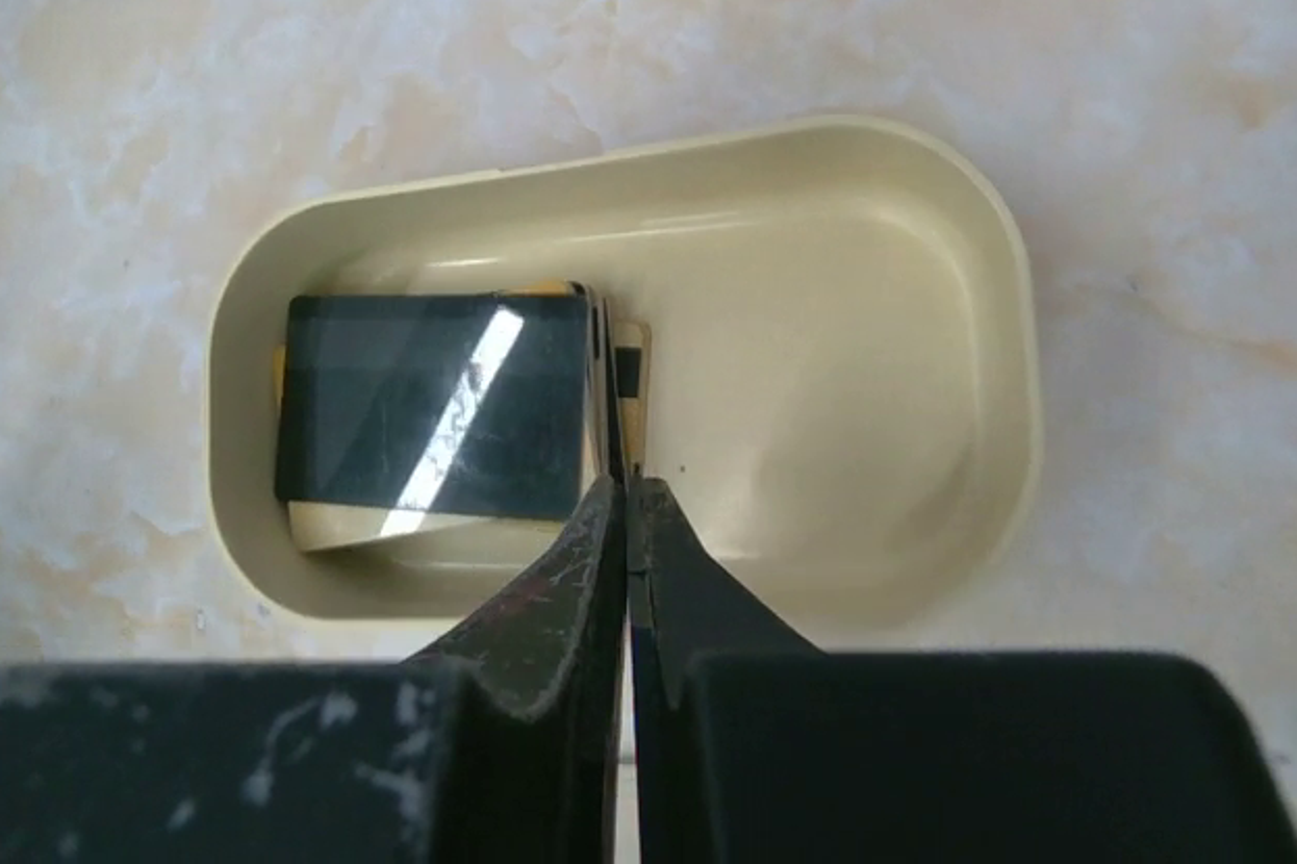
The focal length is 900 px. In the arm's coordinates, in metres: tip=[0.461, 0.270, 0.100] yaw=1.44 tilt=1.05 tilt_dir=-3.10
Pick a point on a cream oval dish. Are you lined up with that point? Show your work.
Cream oval dish: at (1002, 282)
Going straight down, the gripper lands at: (725, 501)
Error right in the image ≈ 0.066 m
Error up in the image ≈ 0.048 m
Image right, in the arm's axes = (cos(yaw), sin(yaw)) = (cos(1.44), sin(1.44)) = (0.130, 0.991)
Image up, in the arm's axes = (-sin(yaw), cos(yaw)) = (-0.991, 0.130)
Move = error right * image right + error up * image up = 0.066 * (0.130, 0.991) + 0.048 * (-0.991, 0.130) = (-0.039, 0.072) m
New position = tip + move = (0.461, 0.270) + (-0.039, 0.072) = (0.422, 0.342) m
Distance to move = sqrt((-0.039)^2 + 0.072^2) = 0.082 m
Lined up (within 0.02 m)? 0.082 >= 0.02, so no
